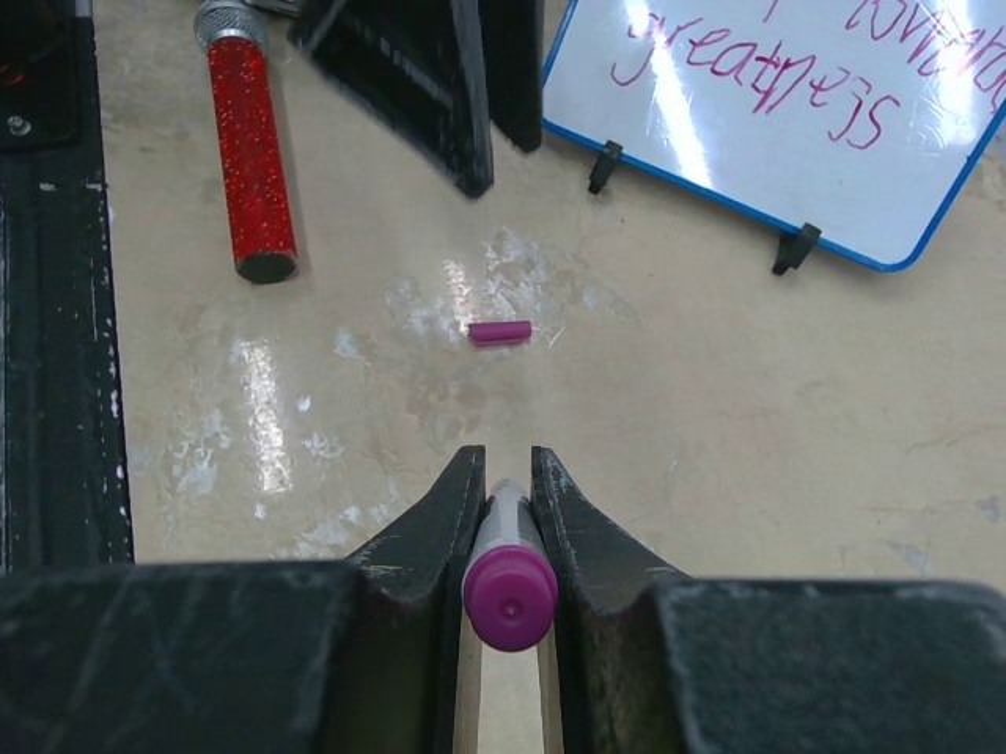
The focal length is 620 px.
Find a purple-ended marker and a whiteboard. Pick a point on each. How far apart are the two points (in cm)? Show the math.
Purple-ended marker: at (508, 588), depth ≈ 7.9 cm
Whiteboard: at (843, 117), depth ≈ 41.9 cm
Difference in the image plane ≈ 30.9 cm
Depth difference = 41.9 - 7.9 = 34.0 cm
Straight-line distance = √(difference in the image plane² + depth difference²) = √(30.9² + 34.0²) = 45.9 cm
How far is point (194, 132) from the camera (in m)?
0.457
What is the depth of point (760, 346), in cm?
43.3
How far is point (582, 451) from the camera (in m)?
0.394
